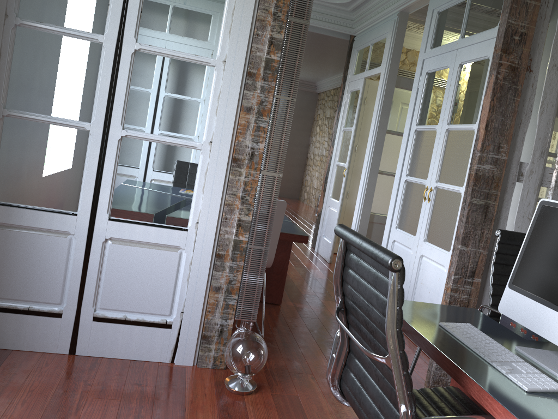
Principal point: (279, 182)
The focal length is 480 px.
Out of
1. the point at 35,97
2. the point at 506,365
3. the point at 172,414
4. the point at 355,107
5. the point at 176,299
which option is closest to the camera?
the point at 506,365

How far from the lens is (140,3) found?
237 cm

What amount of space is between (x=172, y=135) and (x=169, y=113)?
4.4 inches

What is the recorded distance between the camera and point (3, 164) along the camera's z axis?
2.33 meters

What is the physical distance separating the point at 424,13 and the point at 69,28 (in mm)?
3772

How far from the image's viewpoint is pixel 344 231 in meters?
1.47

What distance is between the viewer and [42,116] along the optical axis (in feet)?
7.67

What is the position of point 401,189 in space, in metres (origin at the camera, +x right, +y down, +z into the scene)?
(1.05, 0.06, 4.12)

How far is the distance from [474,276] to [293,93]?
1446 millimetres

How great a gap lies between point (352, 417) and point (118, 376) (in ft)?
3.80

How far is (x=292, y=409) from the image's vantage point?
2.33 m

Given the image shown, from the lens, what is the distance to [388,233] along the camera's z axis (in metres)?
4.21

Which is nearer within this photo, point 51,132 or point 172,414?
point 172,414

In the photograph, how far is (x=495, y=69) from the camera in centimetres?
264

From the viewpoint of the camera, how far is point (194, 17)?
243 centimetres

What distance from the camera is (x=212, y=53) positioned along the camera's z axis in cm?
246

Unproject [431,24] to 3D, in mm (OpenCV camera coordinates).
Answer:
(1286, -1329, 4073)

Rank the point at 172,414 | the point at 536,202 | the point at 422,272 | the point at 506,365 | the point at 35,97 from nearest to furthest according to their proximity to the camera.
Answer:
the point at 506,365, the point at 172,414, the point at 35,97, the point at 536,202, the point at 422,272

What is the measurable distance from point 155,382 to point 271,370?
664mm

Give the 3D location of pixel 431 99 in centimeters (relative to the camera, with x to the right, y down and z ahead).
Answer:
(123, -67, 390)

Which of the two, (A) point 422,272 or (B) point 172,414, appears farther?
(A) point 422,272

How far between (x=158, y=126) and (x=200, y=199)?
43 centimetres

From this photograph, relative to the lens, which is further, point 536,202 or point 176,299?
point 536,202
